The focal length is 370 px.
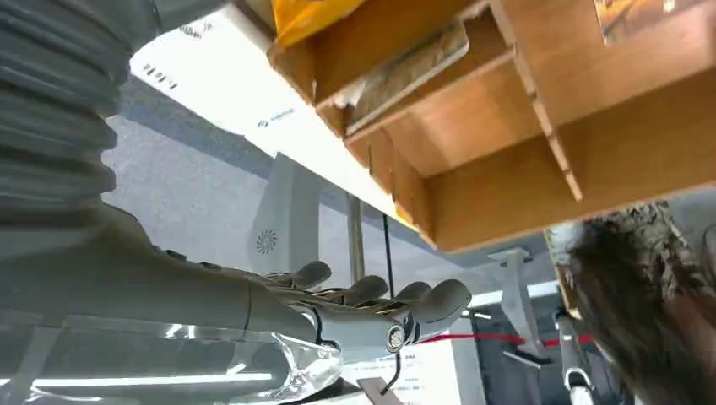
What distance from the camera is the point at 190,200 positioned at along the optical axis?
2168 mm

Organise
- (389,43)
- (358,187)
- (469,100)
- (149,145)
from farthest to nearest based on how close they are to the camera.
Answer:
1. (149,145)
2. (358,187)
3. (469,100)
4. (389,43)

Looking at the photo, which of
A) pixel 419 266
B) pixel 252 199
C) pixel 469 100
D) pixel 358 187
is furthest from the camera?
pixel 419 266

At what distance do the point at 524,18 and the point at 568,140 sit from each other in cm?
8.2

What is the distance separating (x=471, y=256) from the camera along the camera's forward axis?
381.0cm

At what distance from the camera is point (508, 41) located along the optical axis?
15.5 centimetres

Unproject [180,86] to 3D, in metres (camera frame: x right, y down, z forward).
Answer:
(-0.120, -0.080, 0.244)

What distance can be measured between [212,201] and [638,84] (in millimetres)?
2257

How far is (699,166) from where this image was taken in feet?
0.603

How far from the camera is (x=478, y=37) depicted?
168 mm

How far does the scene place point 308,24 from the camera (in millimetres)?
172

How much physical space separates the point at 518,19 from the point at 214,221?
8.245 feet

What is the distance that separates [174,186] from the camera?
2.003m

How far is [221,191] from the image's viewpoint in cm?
209.9

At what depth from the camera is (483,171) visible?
25.5cm

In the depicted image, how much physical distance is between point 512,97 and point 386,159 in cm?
8.7

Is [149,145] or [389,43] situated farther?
[149,145]

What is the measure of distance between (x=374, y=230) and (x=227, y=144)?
143.3 cm

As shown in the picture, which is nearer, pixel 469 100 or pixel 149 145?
pixel 469 100

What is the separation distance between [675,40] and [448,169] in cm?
14.1

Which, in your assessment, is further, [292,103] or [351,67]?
[292,103]

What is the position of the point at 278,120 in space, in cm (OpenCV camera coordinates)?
(-6.3, -6.7, 28.8)

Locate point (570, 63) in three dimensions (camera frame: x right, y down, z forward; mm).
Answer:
(118, -79, 202)
